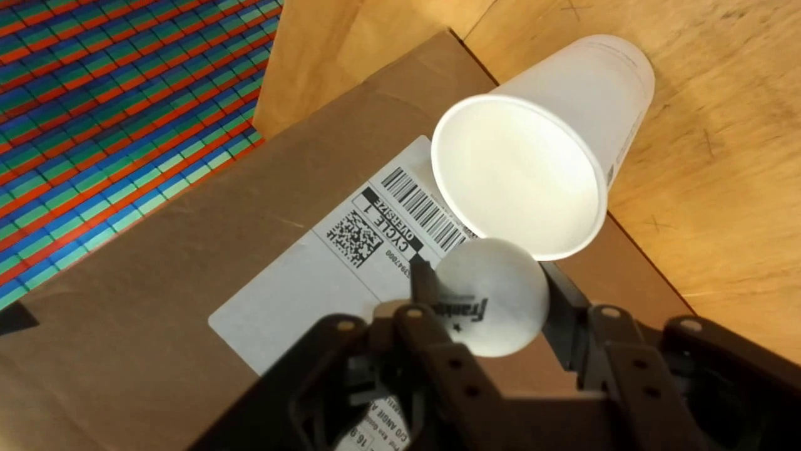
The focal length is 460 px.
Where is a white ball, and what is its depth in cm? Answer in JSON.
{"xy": [501, 282], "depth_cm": 14.1}
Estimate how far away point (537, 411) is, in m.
0.090
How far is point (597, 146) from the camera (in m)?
0.180
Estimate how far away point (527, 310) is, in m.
0.143
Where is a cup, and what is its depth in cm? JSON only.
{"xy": [601, 107], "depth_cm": 19.6}
